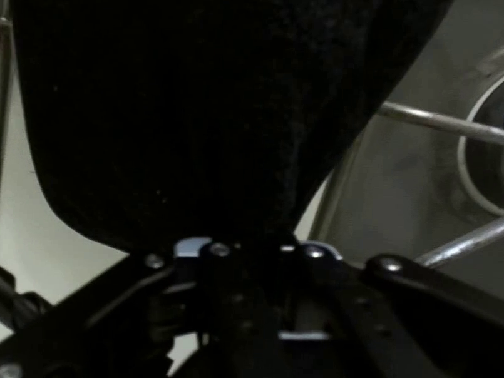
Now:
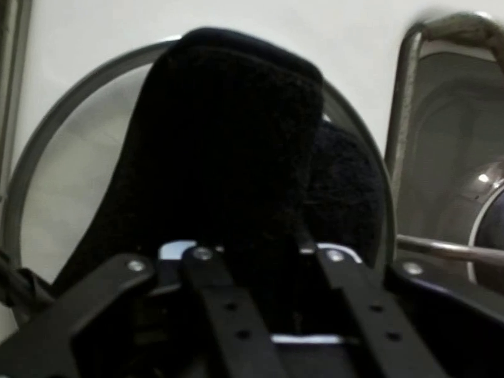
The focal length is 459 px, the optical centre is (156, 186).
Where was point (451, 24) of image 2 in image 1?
out of view
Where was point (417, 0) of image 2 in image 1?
out of view
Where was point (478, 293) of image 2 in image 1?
on the gripper
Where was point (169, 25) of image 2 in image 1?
out of view
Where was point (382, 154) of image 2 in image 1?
hidden
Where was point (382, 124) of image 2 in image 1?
out of view
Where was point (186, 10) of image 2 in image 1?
out of view
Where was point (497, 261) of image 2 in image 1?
[458, 129]
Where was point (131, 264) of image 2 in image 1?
on the gripper
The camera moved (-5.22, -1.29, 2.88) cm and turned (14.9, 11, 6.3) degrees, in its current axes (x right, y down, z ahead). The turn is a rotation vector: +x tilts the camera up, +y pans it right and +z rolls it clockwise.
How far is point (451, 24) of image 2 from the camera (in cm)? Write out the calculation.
In image 1: out of view, so can't triangulate
Depth ~ 20.1 cm
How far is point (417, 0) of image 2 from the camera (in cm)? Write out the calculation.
In image 1: out of view, so can't triangulate
Depth ~ 21.6 cm
